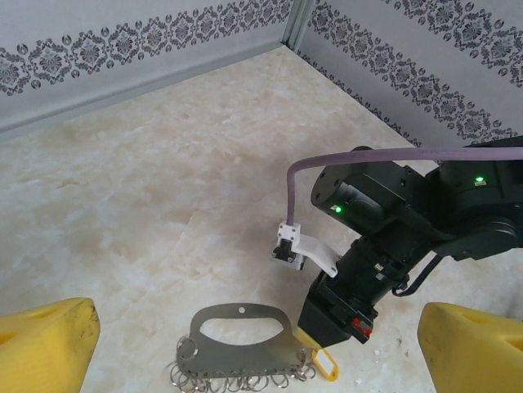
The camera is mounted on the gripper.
Question: right of the claw: the small yellow tag @ (325, 364)? True or false?
Answer: True

Question: Looking at this photo, what's the depth of the small yellow tag @ (325, 364)? Reply in plain English.
Answer: Roughly 380 mm.

